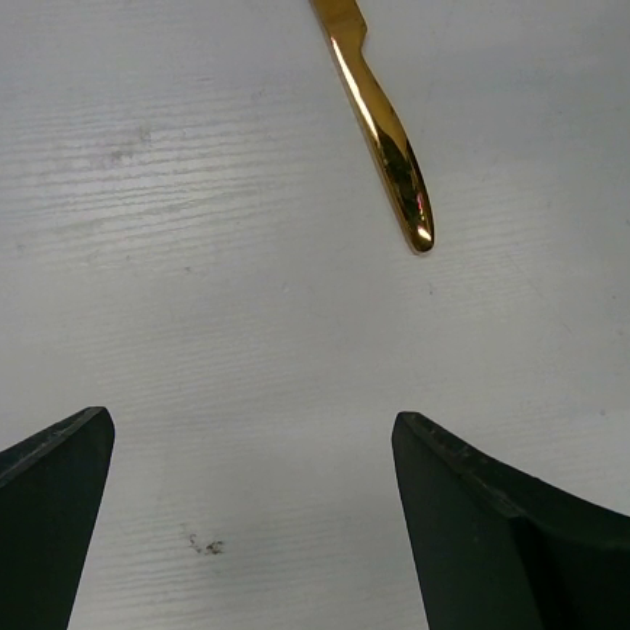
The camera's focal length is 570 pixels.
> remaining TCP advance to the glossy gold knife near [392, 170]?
Projected onto the approach axis, the distance from the fingertips to the glossy gold knife near [392, 170] comes to 0.145 m.
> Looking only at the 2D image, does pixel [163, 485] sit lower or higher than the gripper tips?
In the 2D image, pixel [163, 485] appears lower than the gripper tips.
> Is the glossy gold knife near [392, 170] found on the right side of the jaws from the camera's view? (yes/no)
yes
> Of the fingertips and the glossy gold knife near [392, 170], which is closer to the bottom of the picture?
The fingertips are nearer the bottom of the picture than the glossy gold knife near [392, 170].
